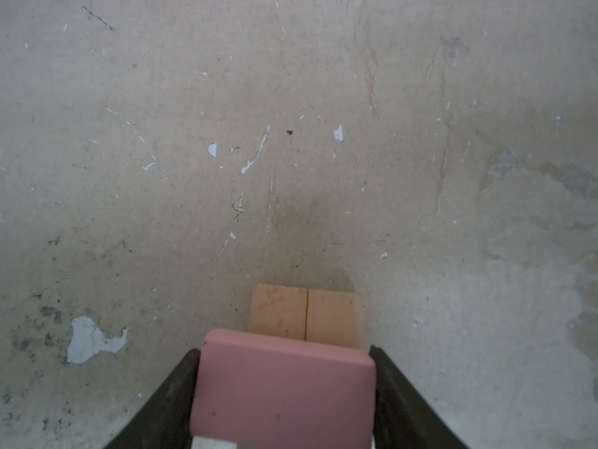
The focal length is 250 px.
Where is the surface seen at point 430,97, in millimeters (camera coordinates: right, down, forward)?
(75, -68, 148)

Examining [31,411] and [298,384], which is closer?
[298,384]

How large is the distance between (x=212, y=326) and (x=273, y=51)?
0.152 meters

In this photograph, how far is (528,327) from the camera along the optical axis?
0.126 meters

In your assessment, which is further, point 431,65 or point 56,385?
point 431,65

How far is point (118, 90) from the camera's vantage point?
14.5 centimetres

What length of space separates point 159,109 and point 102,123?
3.4 cm

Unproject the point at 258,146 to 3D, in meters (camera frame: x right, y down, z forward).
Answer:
(-0.023, -0.041, 0.140)

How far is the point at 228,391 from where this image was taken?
0.082 metres

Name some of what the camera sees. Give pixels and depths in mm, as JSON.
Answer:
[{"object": "pink block", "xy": [284, 392], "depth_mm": 83}]

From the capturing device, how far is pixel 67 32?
15.3 cm

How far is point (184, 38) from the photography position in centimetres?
15.3

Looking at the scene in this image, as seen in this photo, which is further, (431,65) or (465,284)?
(431,65)

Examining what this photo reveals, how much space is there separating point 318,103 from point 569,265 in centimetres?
14.9

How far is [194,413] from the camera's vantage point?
0.264ft

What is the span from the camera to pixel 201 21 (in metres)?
0.156

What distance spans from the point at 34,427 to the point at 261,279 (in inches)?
4.92

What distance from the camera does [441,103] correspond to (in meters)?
0.147
